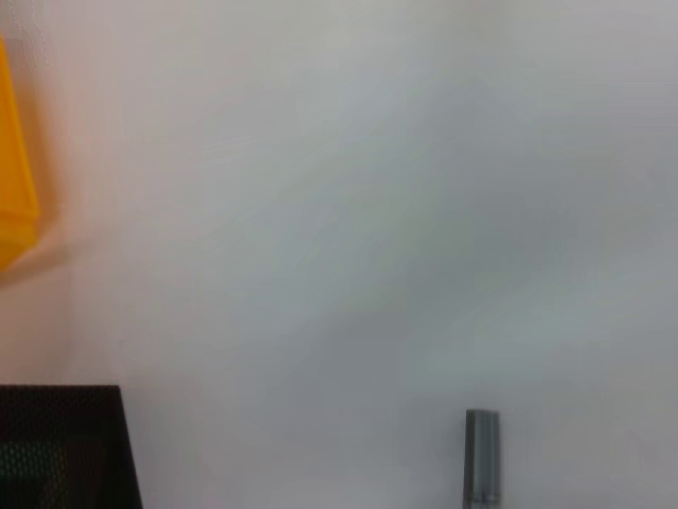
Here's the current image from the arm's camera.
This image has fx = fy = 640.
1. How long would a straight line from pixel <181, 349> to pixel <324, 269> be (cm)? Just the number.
7.7
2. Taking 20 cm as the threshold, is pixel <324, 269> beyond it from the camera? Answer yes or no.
Yes.
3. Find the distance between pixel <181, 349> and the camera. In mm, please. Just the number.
300
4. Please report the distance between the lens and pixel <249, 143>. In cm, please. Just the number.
31.2
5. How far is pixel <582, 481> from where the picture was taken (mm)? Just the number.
244
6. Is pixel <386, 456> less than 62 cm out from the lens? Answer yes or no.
Yes.
